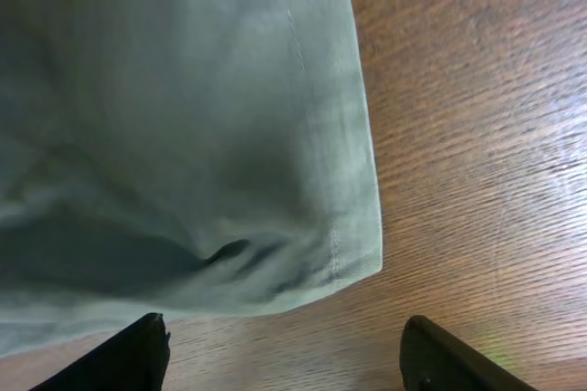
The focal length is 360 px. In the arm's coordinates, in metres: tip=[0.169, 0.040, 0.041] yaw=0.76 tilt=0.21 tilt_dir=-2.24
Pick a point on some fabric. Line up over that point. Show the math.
Fabric: pixel (154, 178)
Going straight down, the gripper lands at: (312, 232)
Error right in the image ~ -0.064 m
Error up in the image ~ 0.017 m
Image right, in the arm's axes = (cos(yaw), sin(yaw)) = (cos(0.76), sin(0.76)) = (0.725, 0.689)
Image up, in the arm's axes = (-sin(yaw), cos(yaw)) = (-0.689, 0.725)
Move = error right * image right + error up * image up = -0.064 * (0.725, 0.689) + 0.017 * (-0.689, 0.725) = (-0.058, -0.032) m
Target = tip + move = (0.169, 0.040) + (-0.058, -0.032) = (0.111, 0.008) m
Distance to move = sqrt((-0.058)**2 + (-0.032)**2) = 0.066 m
Already lined up (within 0.02 m)? 0.066 >= 0.02, so no
